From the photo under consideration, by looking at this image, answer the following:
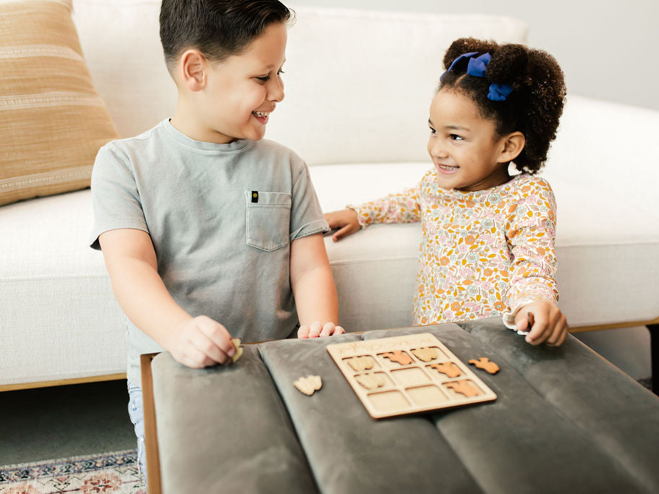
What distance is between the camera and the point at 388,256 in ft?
3.90

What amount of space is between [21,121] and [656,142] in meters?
1.37

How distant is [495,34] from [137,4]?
3.32 feet

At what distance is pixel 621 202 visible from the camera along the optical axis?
4.67 feet

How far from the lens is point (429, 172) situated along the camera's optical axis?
48.4 inches

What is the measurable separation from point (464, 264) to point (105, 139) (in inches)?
32.5

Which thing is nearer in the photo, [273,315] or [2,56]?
[273,315]

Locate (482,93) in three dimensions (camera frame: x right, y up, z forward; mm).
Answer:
(267, 267, 1035)

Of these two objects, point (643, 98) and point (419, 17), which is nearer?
point (419, 17)

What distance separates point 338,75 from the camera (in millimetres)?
1629

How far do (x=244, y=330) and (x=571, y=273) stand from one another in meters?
0.72

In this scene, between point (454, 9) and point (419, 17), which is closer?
point (419, 17)

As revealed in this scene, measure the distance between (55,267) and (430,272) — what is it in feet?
2.23

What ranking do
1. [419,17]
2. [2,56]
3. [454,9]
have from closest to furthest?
[2,56], [419,17], [454,9]

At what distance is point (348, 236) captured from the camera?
1.20 m

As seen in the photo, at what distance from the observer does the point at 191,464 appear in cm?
54

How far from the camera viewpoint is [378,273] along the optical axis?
1.19 m

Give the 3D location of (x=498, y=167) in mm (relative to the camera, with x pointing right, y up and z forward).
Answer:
(317, 149, 1114)

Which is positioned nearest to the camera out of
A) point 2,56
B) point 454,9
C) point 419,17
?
point 2,56

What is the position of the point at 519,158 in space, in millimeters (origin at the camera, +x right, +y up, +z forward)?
(352, 164, 1106)

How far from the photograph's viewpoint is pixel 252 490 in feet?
1.67

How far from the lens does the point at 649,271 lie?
4.35 ft

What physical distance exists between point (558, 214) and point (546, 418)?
785 mm
